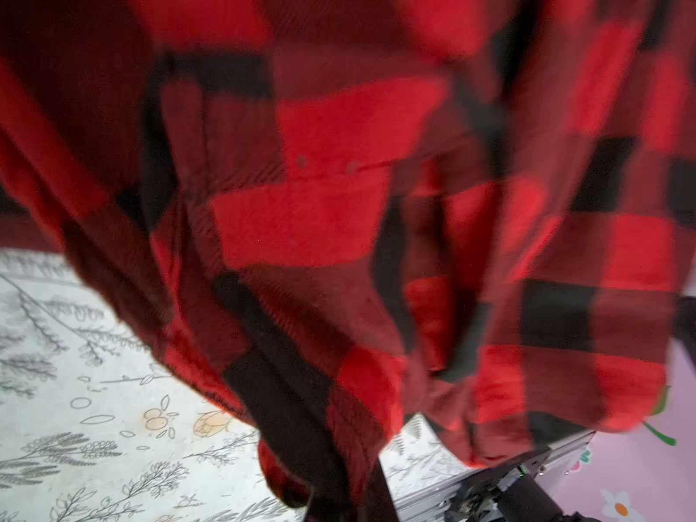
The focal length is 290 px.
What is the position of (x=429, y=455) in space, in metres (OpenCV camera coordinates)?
(0.078, 0.175, 0.273)

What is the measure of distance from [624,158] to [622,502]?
0.673 m

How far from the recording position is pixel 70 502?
135 millimetres

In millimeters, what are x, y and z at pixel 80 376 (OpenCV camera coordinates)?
(-108, 44, 117)

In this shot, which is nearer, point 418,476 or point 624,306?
point 624,306

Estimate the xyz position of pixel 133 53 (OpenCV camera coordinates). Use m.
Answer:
(-0.053, -0.048, 0.075)

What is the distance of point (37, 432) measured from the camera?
11.8 cm

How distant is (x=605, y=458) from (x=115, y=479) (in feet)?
2.458

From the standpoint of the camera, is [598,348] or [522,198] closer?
[522,198]

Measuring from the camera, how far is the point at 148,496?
153 mm

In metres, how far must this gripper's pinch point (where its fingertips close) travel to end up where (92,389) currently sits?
0.111

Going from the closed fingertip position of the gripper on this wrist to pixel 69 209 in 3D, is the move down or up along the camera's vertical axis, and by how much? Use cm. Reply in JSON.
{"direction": "up", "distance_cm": 6.8}

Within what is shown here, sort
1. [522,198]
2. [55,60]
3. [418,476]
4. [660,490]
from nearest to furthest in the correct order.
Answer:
1. [55,60]
2. [522,198]
3. [418,476]
4. [660,490]

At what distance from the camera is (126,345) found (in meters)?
0.121

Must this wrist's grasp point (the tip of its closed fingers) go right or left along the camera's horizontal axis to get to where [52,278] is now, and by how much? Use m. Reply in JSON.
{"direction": "left", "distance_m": 0.103}

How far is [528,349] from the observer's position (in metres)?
0.176

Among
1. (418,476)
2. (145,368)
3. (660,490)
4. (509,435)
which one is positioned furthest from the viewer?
(660,490)

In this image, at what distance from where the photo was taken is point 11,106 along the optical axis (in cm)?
7.3

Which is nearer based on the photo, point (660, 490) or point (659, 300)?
point (659, 300)

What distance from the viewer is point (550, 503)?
36.0 cm

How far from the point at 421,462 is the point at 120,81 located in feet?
1.055

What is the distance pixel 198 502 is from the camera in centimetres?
16.9

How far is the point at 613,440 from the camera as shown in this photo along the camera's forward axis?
51.7 centimetres

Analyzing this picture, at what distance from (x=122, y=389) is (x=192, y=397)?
29mm

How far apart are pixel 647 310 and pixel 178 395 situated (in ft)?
0.847

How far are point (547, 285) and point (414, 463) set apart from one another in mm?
200

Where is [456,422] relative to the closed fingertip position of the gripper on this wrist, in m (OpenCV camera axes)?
(0.069, 0.042, 0.088)
